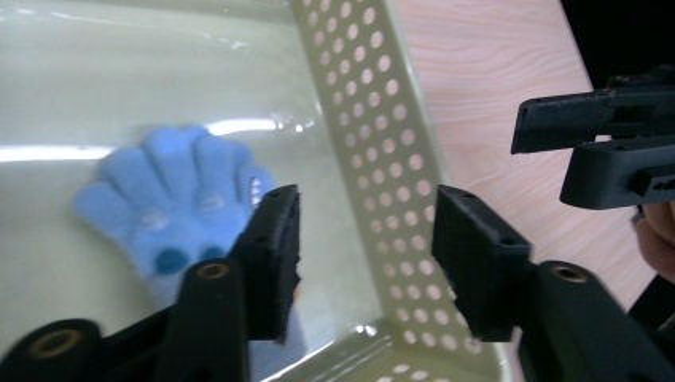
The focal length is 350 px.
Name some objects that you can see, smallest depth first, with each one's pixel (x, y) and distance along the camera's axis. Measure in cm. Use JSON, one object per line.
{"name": "blue plush toy", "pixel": [175, 201], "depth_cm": 16.8}
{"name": "green plastic basket", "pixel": [325, 94], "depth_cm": 24.6}

